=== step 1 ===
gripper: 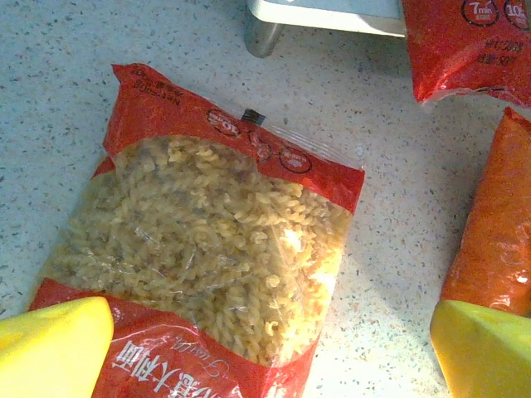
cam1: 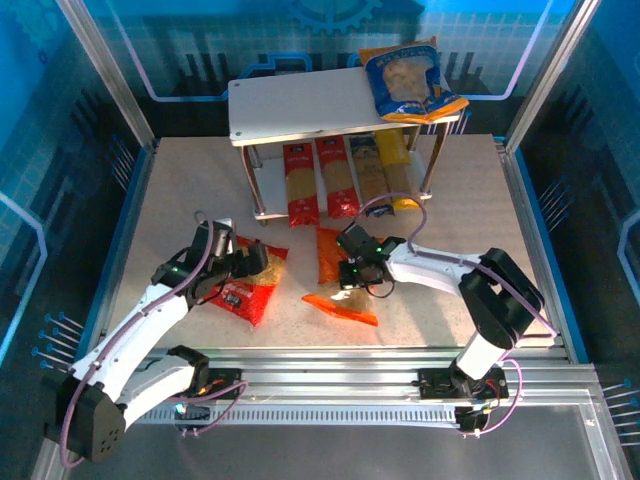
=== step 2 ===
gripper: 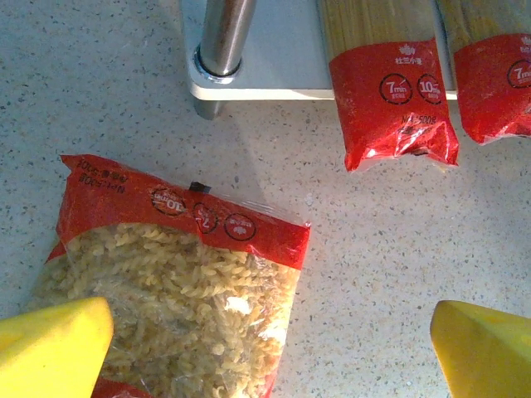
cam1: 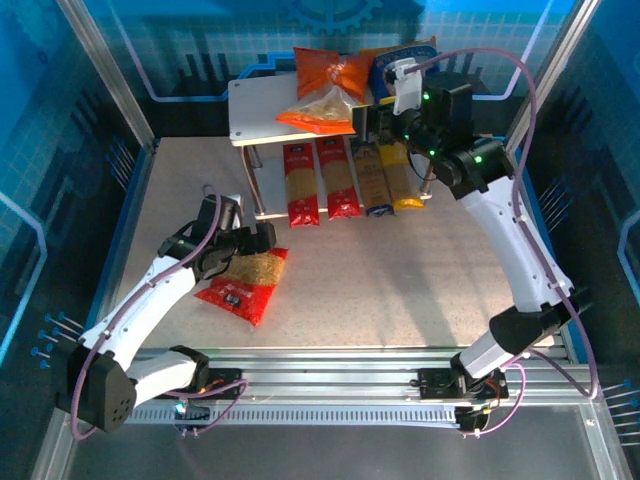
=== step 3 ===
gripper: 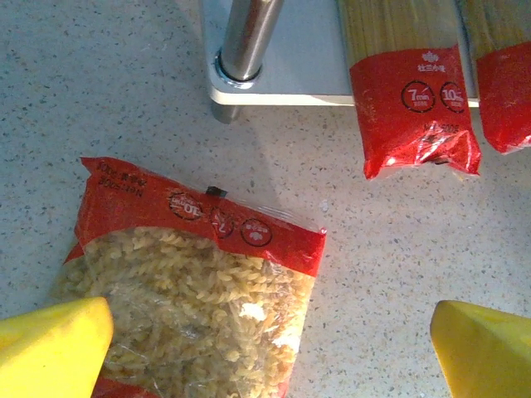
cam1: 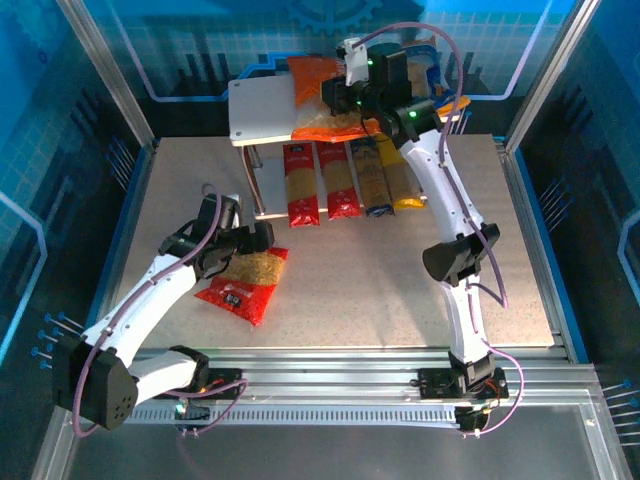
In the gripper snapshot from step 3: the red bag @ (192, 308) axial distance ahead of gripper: 0.070 meters.
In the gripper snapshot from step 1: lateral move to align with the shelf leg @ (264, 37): 0.006 meters to the left.
